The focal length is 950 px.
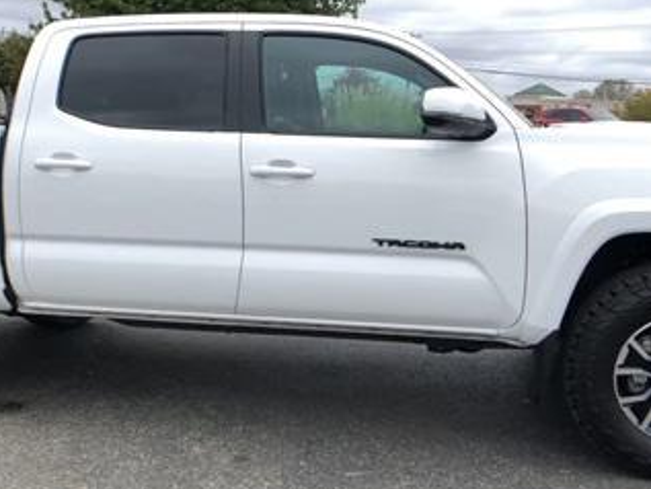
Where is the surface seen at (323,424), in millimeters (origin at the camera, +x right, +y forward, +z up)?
(-13, 4665, -867)

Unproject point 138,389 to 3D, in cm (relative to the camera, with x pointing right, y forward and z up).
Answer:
(-100, 512, -78)

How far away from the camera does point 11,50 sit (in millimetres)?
56089

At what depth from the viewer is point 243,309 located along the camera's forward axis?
425 cm

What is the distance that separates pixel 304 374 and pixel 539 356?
167 cm

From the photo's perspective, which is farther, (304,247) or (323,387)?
(323,387)

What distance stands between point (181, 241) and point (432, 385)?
1881mm

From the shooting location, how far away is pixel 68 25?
4555mm

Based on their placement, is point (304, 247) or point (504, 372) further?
point (504, 372)

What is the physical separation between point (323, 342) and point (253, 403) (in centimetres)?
143

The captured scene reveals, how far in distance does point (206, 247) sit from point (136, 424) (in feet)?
3.23

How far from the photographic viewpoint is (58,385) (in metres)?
5.16

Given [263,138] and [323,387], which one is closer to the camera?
[263,138]

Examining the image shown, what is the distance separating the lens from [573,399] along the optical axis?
407 centimetres

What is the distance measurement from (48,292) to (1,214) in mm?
422

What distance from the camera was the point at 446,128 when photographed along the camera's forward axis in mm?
3982

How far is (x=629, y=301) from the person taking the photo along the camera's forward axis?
3977mm

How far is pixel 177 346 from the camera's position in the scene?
19.8 feet

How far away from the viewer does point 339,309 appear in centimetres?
414

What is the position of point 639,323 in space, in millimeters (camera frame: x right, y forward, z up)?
(1282, 3980, -320)

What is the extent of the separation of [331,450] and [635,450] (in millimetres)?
1279
